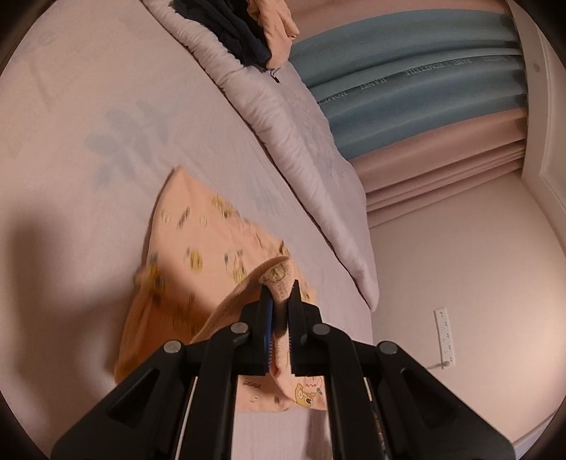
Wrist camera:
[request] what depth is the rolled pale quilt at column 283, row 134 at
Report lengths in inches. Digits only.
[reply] 18.2
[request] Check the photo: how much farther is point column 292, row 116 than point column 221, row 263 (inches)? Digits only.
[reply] 10.0
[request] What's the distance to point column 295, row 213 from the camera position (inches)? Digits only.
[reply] 20.5
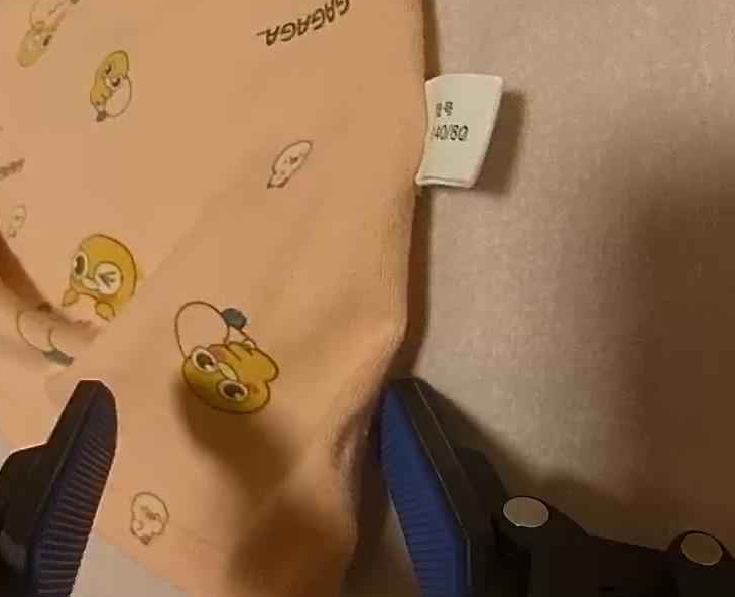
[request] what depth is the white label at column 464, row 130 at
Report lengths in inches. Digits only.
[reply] 4.1
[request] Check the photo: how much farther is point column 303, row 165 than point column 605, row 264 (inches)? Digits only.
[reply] 1.1
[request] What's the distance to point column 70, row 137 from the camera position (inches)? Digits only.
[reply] 6.8
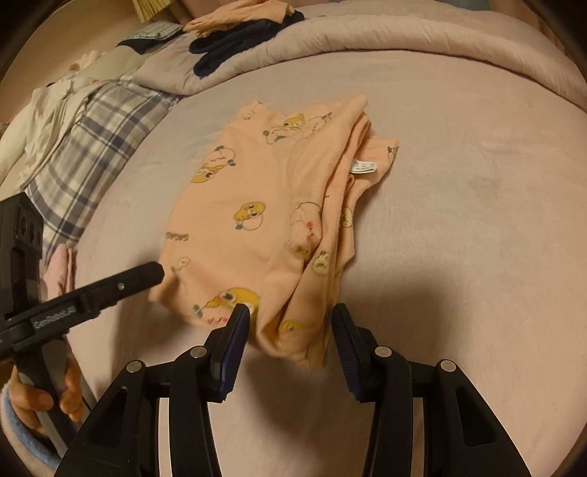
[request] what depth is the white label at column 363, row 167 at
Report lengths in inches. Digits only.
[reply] 4.9
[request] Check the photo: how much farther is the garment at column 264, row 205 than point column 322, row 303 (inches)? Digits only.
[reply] 1.7
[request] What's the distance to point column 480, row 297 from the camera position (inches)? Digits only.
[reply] 3.8
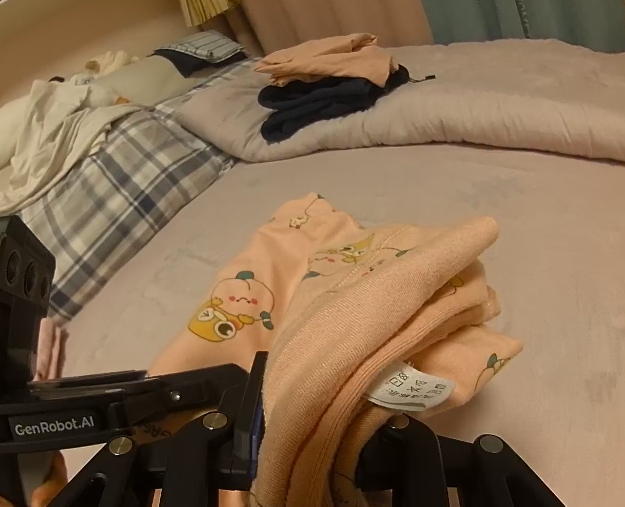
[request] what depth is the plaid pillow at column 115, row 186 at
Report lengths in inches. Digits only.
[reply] 21.7
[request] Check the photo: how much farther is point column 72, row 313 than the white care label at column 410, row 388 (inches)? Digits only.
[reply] 15.9
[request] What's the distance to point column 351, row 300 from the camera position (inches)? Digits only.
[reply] 3.0
